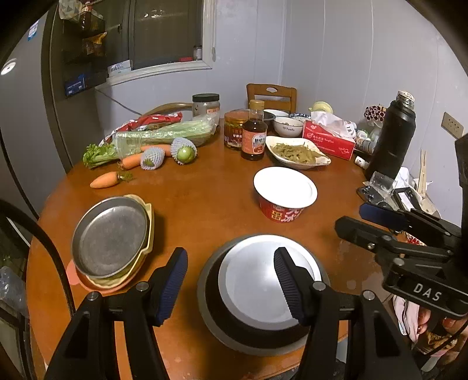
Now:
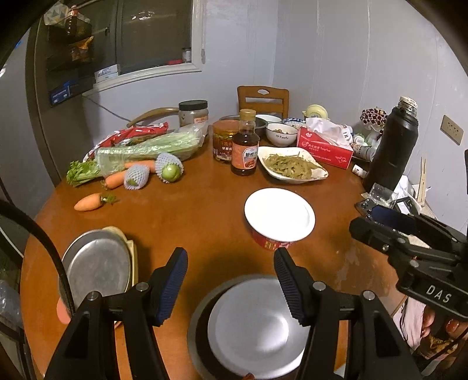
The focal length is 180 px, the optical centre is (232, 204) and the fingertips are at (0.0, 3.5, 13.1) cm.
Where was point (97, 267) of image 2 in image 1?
[112, 231]
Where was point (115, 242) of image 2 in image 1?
[132, 208]
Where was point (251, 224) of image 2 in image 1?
[259, 193]
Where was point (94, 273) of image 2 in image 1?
[109, 236]
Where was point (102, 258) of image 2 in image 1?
[117, 224]
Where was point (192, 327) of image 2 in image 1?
[201, 281]
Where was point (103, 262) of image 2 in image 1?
[119, 227]
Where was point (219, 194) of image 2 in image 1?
[230, 176]
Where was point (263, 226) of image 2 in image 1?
[271, 195]
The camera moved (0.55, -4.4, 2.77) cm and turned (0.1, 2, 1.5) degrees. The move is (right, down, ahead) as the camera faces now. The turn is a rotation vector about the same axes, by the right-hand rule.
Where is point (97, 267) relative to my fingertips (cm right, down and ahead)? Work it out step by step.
Match in image 1: (112, 231)
Lens distortion: too large to triangulate
Depth by eye ≈ 19.4 cm
Right of the camera ≈ -19.5 cm
Down from the camera ≈ 9.2 cm
From the fingertips = (right, down, depth) − fingertips = (-19.5, 9.2, 19.4) − (0.0, 3.5, 13.1) = (-19.5, 5.7, 6.3) cm
Between the fingers? no
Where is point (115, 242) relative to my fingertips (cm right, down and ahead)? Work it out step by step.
Match in image 1: (132, 208)
Lens distortion: too large to triangulate
Depth by eye ≈ 21.6 cm
Right of the camera ≈ -16.9 cm
Down from the camera ≈ 5.5 cm
From the fingertips = (right, down, depth) − fingertips = (-16.9, 5.5, 21.6) − (0.0, 3.5, 13.1) = (-16.9, 2.0, 8.5) cm
Between the fingers? no
